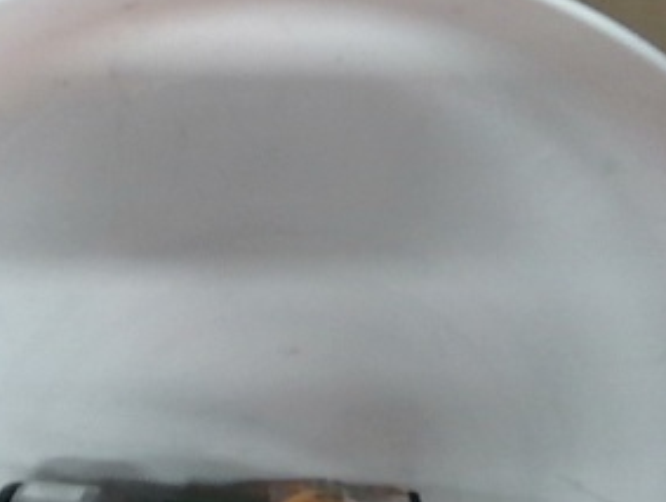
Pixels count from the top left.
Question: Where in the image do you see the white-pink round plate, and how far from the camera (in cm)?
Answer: (260,187), 13.7 centimetres

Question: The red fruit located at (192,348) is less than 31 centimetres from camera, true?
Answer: No red fruit in this image.

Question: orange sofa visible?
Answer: No.

